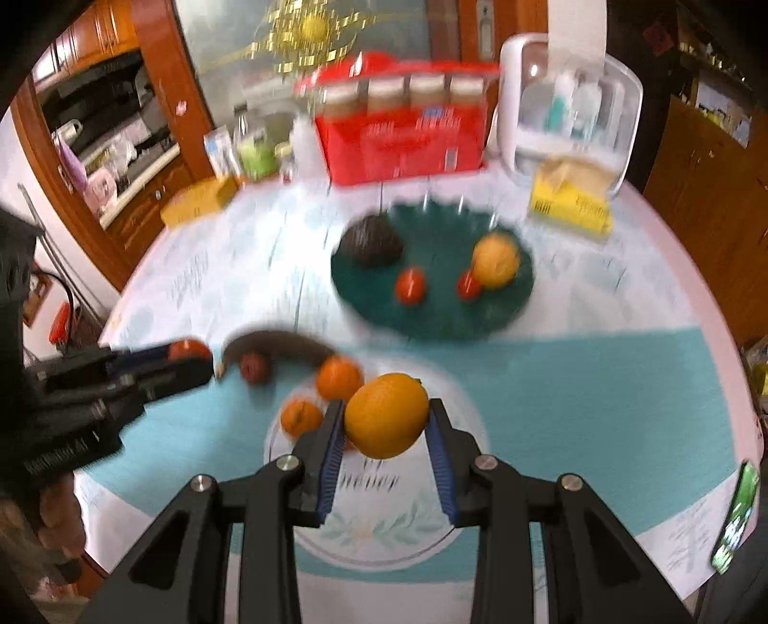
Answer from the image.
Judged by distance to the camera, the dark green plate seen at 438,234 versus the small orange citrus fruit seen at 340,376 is farther.
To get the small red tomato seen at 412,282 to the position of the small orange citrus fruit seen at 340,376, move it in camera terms 65 mm to the left, 87 mm down and 58 mm back.
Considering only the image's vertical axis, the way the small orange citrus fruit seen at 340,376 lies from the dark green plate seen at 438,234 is down.
